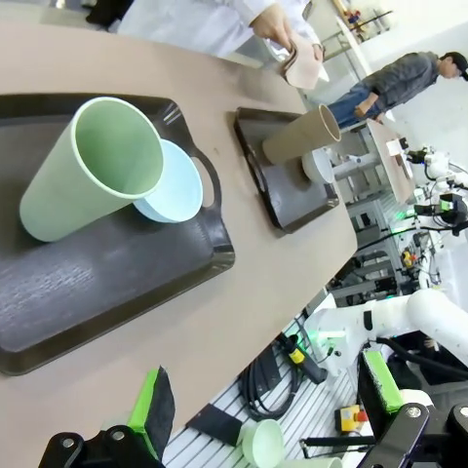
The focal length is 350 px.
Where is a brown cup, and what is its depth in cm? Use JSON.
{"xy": [315, 131], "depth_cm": 68.1}
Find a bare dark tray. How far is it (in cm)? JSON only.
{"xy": [40, 299], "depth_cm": 31.9}
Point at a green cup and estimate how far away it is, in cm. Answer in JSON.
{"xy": [102, 165], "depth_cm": 32.1}
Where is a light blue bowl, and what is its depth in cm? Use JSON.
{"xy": [175, 202], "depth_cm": 43.4}
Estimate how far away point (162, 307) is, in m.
0.448
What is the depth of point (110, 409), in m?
0.345
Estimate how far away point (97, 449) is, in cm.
8.2
